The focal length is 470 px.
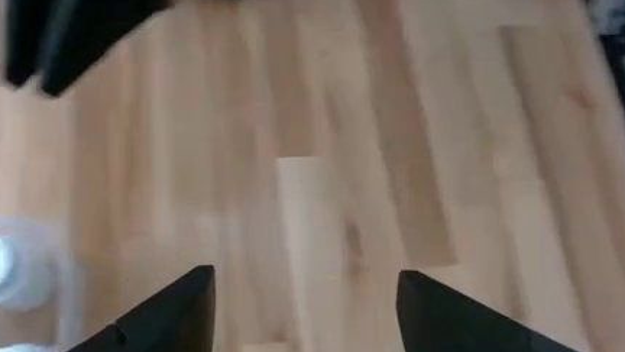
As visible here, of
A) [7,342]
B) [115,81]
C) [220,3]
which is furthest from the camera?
[220,3]

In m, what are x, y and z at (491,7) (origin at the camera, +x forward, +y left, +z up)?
(0.494, -0.176, 0.166)

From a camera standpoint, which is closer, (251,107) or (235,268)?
(235,268)

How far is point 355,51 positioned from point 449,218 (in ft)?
0.57

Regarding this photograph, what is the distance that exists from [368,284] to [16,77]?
27.8 centimetres

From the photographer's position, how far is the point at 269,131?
0.41m

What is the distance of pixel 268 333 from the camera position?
0.35 m

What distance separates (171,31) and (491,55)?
0.30 m

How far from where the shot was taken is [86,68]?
0.804 ft

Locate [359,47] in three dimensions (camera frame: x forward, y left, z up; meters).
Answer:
(0.454, -0.043, 0.120)

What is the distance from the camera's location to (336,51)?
0.45 m

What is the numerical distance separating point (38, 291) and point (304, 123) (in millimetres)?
248

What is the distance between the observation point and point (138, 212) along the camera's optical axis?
36.5cm

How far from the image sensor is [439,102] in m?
0.44

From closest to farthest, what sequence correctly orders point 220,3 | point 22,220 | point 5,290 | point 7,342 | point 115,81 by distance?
point 5,290
point 7,342
point 22,220
point 115,81
point 220,3

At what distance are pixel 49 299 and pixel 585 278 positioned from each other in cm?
42.9

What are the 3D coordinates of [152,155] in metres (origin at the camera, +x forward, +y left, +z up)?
(0.384, 0.134, 0.017)

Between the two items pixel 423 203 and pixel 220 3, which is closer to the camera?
pixel 423 203

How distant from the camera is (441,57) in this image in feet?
1.52

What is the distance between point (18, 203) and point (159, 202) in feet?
0.37

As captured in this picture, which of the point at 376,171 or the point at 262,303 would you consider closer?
the point at 262,303

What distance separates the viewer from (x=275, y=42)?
442 millimetres

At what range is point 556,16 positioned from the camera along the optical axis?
0.50 metres
